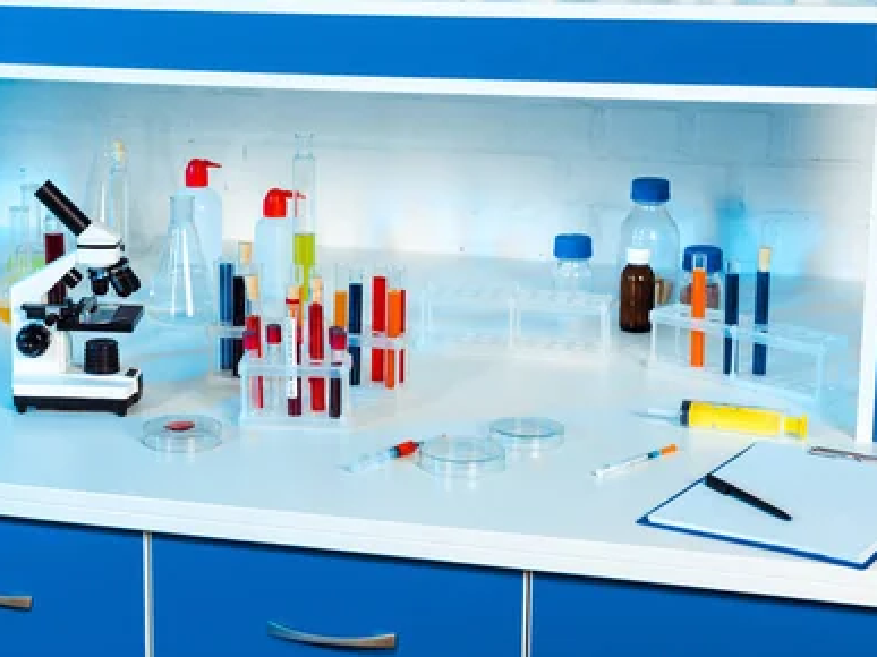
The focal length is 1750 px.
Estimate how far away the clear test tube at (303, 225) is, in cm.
244.5
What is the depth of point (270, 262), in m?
2.285
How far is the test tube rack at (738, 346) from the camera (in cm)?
208.0
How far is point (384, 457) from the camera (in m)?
1.815
